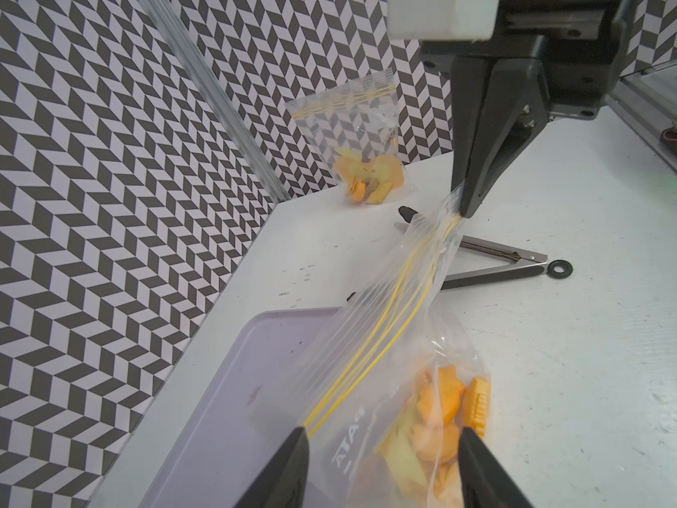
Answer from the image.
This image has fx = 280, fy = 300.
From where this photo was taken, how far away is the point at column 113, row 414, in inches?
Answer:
~16.9 in.
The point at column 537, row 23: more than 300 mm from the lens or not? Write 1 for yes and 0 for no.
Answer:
0
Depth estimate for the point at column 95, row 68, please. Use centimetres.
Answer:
~49.1 cm.
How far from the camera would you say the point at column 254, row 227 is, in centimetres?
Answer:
~71.9 cm.
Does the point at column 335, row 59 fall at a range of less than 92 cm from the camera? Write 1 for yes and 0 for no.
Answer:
1
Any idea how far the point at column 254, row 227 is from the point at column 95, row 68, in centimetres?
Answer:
~35.0 cm.
